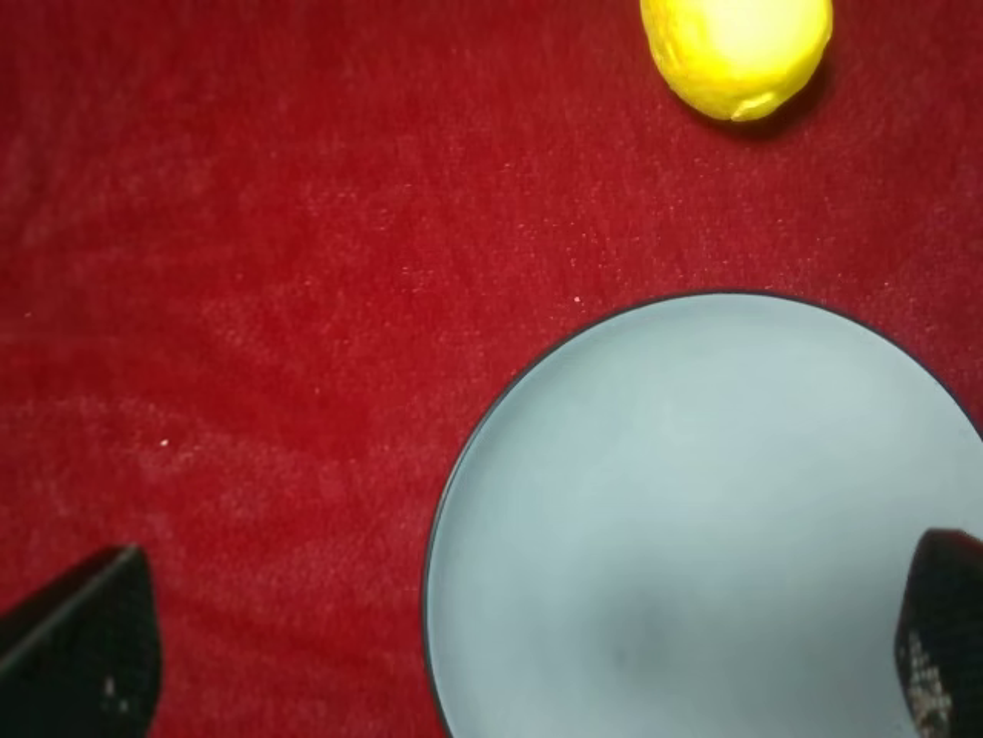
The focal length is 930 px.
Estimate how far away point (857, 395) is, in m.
0.360
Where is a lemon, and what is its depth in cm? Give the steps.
Location: (738, 53)
Edge pixels: (655, 61), (819, 61)
Size in pixels = 819 - 655 = 164 px
Real size ≈ 6.0 cm
Depth = focal length * real size / size in pixels = 930 * 6.0 / 164 = 34.0 cm
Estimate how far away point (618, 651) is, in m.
0.345
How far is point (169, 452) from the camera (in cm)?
34.8
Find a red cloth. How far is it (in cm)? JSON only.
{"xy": [277, 279], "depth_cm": 35.8}
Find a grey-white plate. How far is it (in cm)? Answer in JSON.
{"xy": [721, 523], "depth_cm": 35.4}
